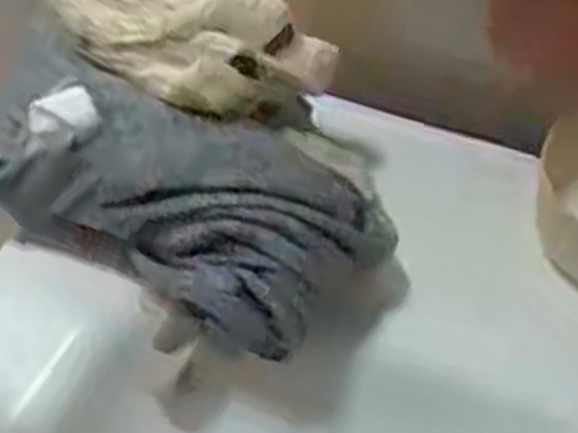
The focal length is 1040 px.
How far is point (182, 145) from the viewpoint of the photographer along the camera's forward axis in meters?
0.48

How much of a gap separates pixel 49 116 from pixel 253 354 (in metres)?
0.15

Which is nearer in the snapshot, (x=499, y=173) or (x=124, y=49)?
(x=124, y=49)

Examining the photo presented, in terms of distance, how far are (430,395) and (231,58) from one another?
187 millimetres

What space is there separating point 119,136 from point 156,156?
22 mm

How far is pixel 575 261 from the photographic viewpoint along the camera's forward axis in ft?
1.76

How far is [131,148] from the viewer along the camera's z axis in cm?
48.5

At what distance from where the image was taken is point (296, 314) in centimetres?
49.5

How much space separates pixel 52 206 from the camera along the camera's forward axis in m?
0.51

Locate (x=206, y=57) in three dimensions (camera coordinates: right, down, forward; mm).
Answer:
(-38, -73, 486)

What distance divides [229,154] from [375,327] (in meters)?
0.11

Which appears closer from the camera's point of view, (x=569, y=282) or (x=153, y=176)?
(x=153, y=176)

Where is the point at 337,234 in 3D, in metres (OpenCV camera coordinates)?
(0.022, 0.008, 0.475)

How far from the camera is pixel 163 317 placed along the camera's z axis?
0.52m

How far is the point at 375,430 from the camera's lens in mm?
515

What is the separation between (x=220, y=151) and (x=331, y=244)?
0.07m

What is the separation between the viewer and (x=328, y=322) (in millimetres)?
497

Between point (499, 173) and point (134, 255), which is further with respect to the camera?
point (499, 173)

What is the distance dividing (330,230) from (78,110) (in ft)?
0.43

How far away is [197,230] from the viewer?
0.48 m

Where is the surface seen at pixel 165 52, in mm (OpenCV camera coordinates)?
(-57, -76, 493)
